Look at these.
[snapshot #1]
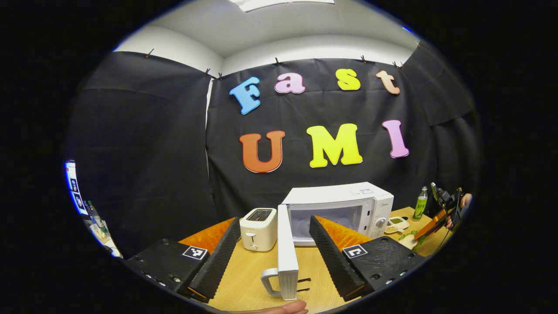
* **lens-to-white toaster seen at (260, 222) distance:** 45.2 centimetres.
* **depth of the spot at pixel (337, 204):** 38.2 centimetres.
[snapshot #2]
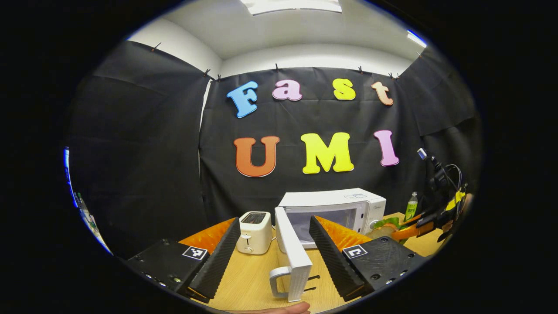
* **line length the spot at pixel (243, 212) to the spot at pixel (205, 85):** 112.1 centimetres.
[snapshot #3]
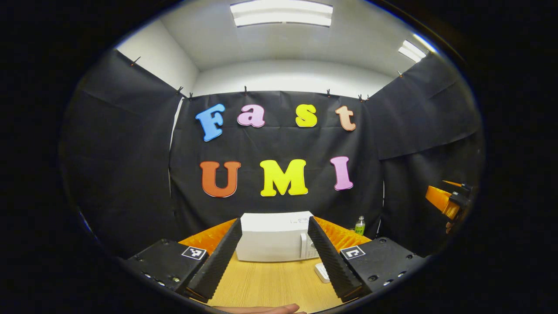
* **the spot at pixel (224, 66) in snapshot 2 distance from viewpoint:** 143.5 centimetres.
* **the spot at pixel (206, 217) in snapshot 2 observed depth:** 78.8 centimetres.
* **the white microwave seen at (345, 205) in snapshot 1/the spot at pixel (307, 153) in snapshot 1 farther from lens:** The spot at pixel (307, 153) in snapshot 1.
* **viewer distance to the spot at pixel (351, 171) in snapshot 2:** 78.3 centimetres.
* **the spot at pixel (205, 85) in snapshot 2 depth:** 86.9 centimetres.
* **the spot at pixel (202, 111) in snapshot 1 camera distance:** 85.3 centimetres.
